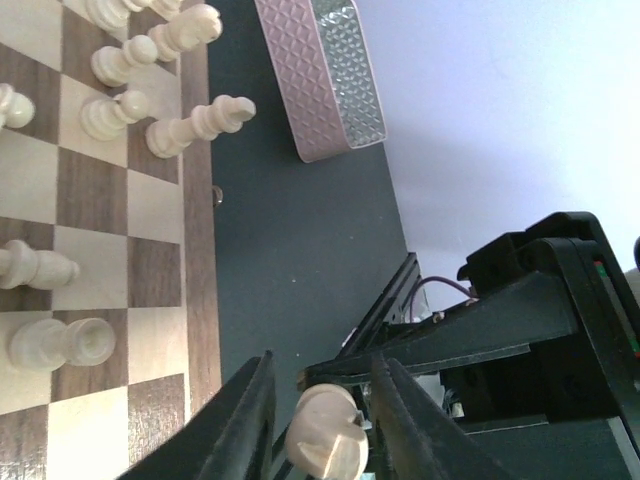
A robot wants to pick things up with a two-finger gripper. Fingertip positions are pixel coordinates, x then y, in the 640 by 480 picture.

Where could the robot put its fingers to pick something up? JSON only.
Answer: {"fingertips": [[110, 92], [121, 40]]}

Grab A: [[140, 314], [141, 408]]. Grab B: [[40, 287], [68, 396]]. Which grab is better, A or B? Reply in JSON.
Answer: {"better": "B", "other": "misses"}

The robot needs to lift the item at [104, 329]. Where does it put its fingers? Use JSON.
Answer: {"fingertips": [[46, 405], [52, 288]]}

